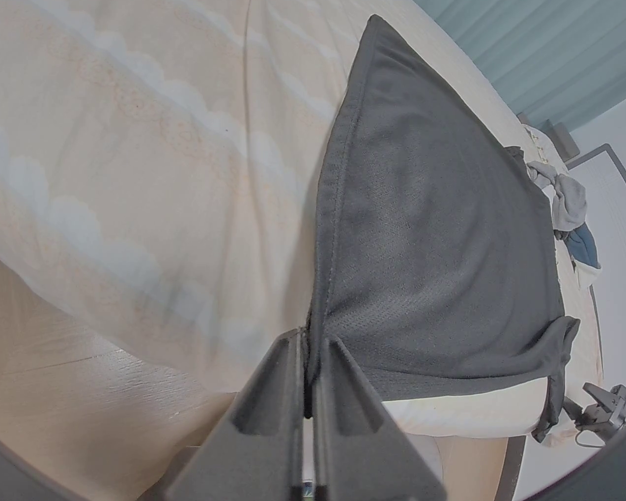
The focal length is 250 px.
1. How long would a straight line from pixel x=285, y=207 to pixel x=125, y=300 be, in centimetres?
Close to 8.0 centimetres.
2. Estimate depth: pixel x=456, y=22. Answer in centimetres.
Roughly 97.1 centimetres from the viewpoint.
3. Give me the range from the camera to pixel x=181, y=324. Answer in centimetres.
9.2 centimetres or so.
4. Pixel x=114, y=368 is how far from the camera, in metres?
0.301 metres or so.
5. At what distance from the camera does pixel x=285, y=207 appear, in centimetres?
Pixel x=285, y=207 sits about 12.0 centimetres away.
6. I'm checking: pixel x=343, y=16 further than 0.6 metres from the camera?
No.
